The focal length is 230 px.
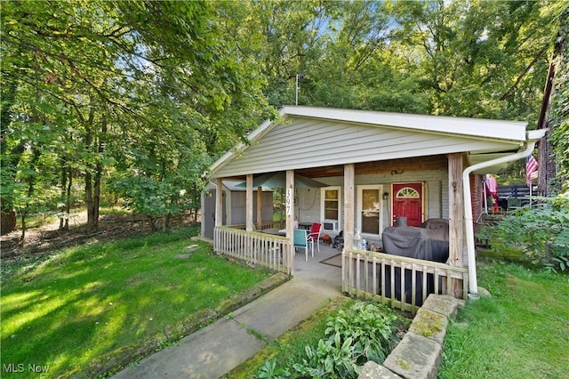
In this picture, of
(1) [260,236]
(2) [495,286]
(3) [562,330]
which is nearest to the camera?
(3) [562,330]

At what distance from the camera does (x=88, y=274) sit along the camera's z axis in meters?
5.75

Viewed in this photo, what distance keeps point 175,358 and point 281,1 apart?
49.4 ft

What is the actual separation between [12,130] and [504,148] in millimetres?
6287

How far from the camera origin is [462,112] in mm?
12398

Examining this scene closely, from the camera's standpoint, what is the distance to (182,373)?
2594 millimetres

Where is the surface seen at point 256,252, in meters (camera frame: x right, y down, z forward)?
(-0.73, 1.63, 5.94)

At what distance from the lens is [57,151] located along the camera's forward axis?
3.34 m

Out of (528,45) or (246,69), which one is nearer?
(246,69)

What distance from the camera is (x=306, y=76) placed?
495 inches

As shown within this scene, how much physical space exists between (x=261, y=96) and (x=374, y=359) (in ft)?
13.8

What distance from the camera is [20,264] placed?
6.90m

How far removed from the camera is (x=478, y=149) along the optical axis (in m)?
3.02

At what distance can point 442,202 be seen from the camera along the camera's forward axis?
6.32m

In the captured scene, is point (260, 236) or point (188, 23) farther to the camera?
point (260, 236)

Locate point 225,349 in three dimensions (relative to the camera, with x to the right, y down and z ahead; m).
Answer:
(-0.77, 2.09, 2.98)

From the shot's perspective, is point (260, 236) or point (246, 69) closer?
point (246, 69)

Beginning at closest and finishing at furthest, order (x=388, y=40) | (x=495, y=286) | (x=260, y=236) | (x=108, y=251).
(x=495, y=286)
(x=260, y=236)
(x=108, y=251)
(x=388, y=40)

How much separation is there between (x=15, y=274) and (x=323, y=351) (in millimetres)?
8529

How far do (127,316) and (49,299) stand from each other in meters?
2.16

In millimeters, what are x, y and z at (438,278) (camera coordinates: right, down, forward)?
(2278, 1306, 3363)

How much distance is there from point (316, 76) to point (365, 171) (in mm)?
8003

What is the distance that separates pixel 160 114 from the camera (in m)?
4.91
